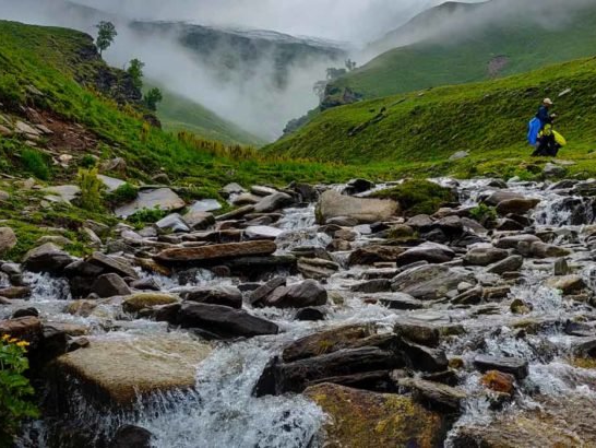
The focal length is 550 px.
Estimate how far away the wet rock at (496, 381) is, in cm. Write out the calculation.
Edge pixels: (481, 377), (515, 387)
True size ≈ 38.7 cm
Size in the image = √((515 - 481)² + (387 - 377)²) = 35 px
Distance from the camera = focal length × true size / size in the image = 550 × 38.7 / 35 = 608.1 cm
